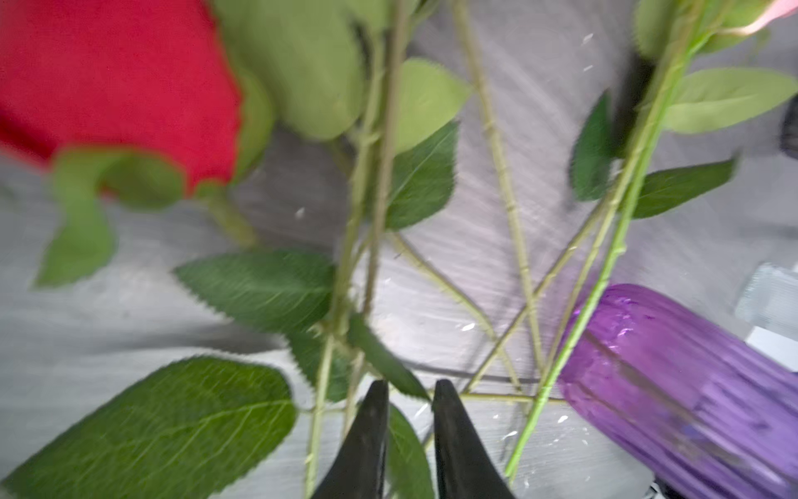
To separate the green leaf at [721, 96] from the gripper, is it good advice to move the green leaf toward the camera image's right? yes
If the gripper is at the image centre, which way, left or right, must it move in the image to get away from the dark plum vase? left
Which side of the dark plum vase do I put my fingers on to slide it closer to the gripper, left or right, in the camera view? right
